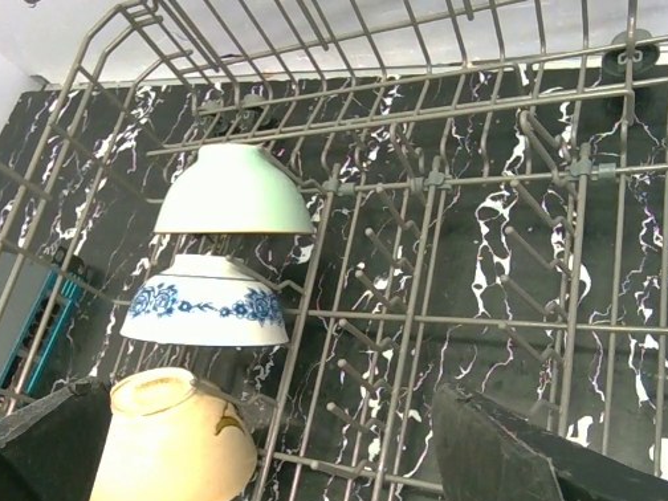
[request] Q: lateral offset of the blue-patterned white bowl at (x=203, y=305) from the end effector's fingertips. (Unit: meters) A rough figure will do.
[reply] For the blue-patterned white bowl at (x=203, y=305): 0.05 meters to the left.
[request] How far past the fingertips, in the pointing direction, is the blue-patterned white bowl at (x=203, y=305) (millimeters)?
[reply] 159 millimeters or so.
